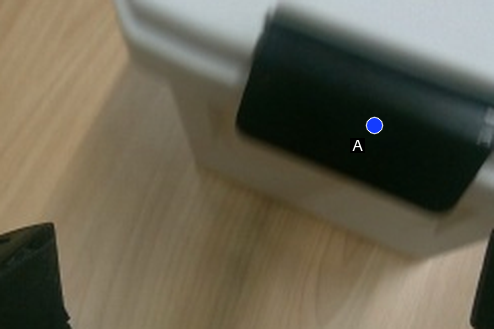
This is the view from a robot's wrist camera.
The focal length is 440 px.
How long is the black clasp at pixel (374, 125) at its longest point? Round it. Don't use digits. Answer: seven centimetres
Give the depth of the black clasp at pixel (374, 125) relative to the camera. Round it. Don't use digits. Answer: twelve centimetres
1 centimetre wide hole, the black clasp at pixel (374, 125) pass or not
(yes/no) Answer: no
